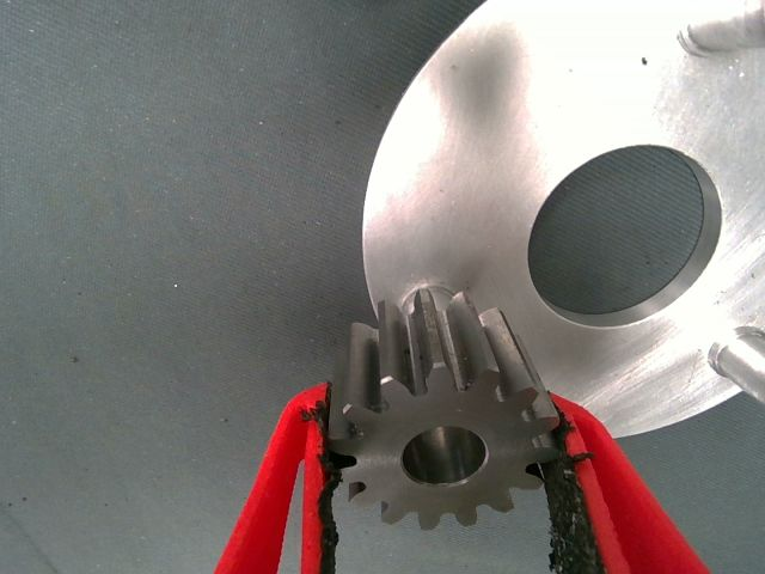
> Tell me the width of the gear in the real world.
1.4 in
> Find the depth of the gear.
3.0 in
